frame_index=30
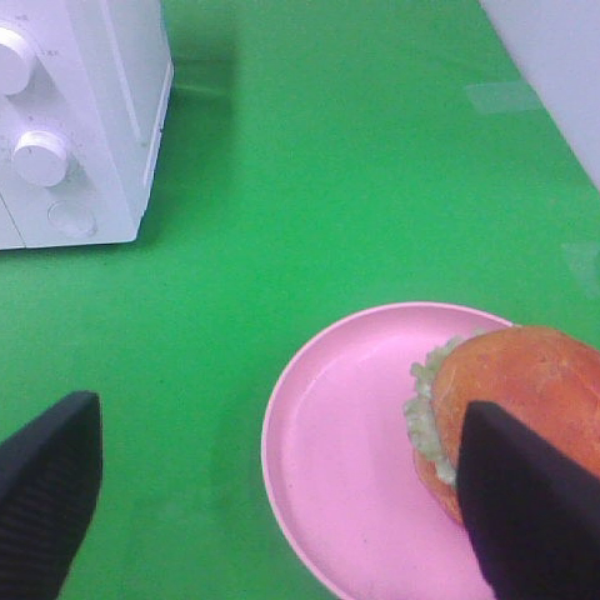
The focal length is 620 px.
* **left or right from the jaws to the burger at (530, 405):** right
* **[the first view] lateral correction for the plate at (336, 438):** right
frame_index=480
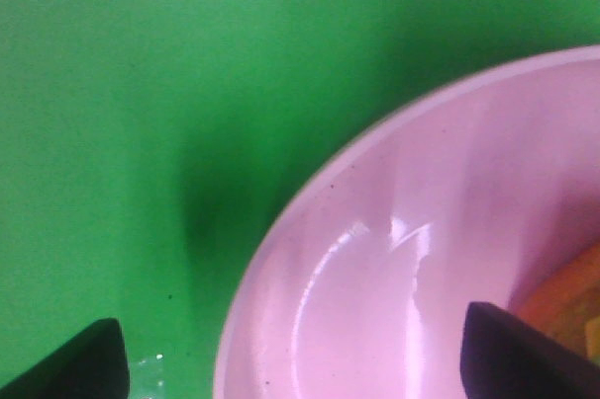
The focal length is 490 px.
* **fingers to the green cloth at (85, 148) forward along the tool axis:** 0.03 m
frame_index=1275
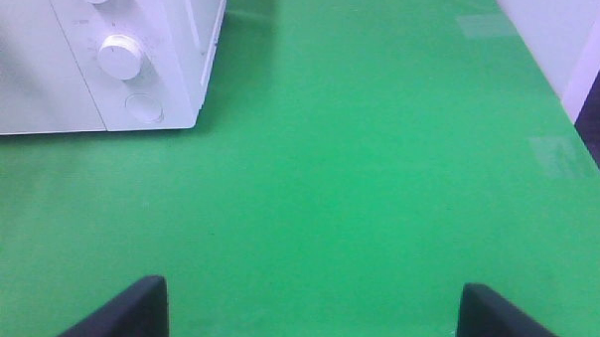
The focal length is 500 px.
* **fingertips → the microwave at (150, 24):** 0.38 m
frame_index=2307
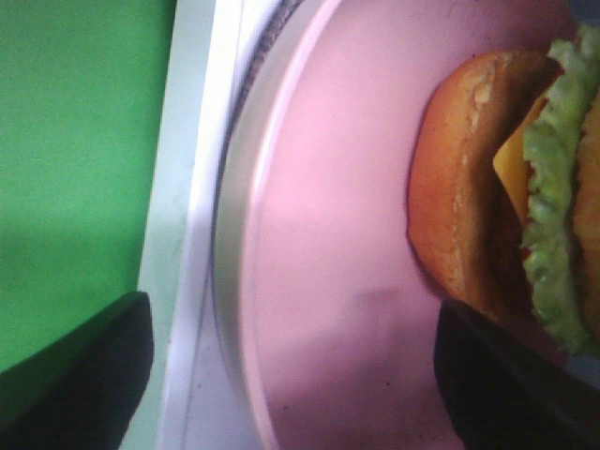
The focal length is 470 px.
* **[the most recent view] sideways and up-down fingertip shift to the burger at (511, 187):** right 0.06 m and up 0.03 m
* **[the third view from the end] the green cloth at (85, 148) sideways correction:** left 0.05 m
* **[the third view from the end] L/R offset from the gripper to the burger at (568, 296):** right 0.08 m
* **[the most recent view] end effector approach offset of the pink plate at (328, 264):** 0.03 m
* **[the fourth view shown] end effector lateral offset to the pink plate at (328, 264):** right 0.01 m
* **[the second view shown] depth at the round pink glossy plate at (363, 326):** 0.15 m
